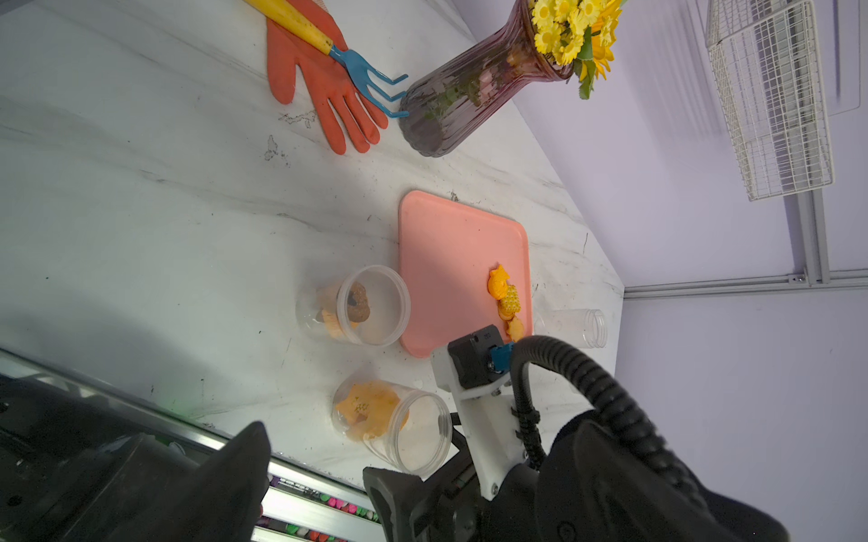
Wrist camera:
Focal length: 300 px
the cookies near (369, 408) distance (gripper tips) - 22.8 centimeters
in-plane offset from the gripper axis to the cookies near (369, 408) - left by 5.7 centimeters and down by 16.4 centimeters
